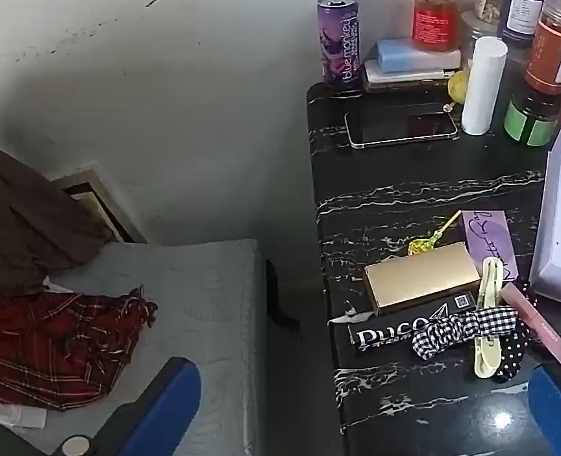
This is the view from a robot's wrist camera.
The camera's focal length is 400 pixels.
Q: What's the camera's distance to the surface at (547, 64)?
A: 0.366 meters from the camera.
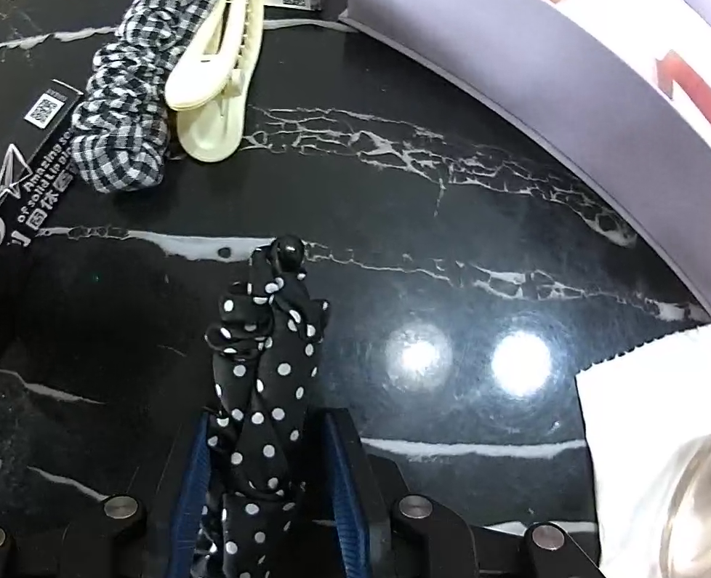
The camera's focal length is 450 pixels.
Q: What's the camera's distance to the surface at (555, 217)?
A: 0.149 meters from the camera.
